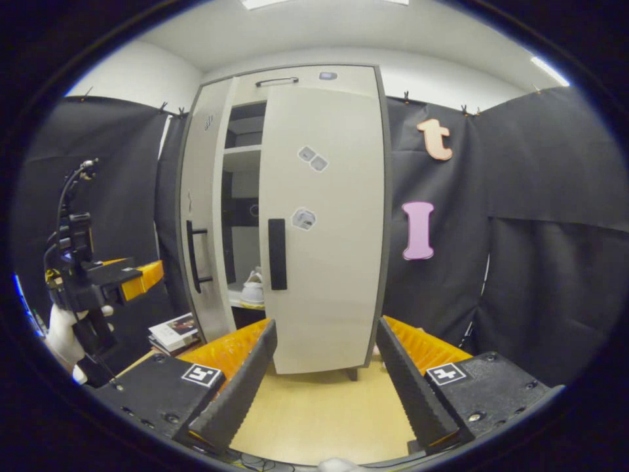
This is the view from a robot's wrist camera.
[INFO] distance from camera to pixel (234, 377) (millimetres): 72
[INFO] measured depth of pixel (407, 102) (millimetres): 919
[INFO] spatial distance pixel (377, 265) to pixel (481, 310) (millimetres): 1030
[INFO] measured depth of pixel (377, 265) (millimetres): 440
